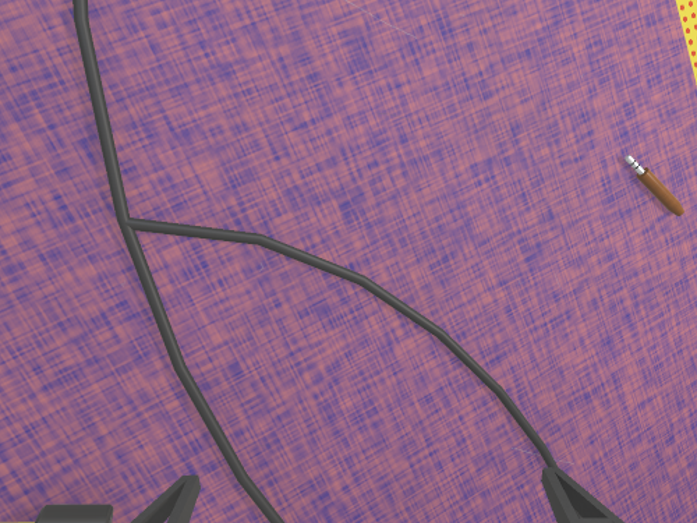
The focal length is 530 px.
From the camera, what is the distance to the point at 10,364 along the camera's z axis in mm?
221

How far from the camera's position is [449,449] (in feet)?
0.913

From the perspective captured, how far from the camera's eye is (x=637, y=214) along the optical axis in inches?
11.72

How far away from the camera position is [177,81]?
0.229m

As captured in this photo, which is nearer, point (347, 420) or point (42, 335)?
point (42, 335)

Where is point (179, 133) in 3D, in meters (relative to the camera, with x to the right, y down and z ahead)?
(-0.072, -0.054, 0.230)

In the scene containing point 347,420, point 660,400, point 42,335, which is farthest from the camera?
point 660,400

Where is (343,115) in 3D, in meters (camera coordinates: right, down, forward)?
(-0.002, -0.068, 0.248)

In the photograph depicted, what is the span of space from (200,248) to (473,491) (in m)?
0.195

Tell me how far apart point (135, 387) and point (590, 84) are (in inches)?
10.76

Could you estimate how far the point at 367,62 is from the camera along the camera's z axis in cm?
24.9

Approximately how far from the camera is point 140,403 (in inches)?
9.26

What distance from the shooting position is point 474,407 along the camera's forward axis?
28.0 cm

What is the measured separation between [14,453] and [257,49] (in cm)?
20.0

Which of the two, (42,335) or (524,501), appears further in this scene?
(524,501)

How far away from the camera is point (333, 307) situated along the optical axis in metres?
0.255

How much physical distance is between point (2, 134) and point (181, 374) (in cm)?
11.8

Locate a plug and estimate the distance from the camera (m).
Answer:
(655, 187), 0.291 m
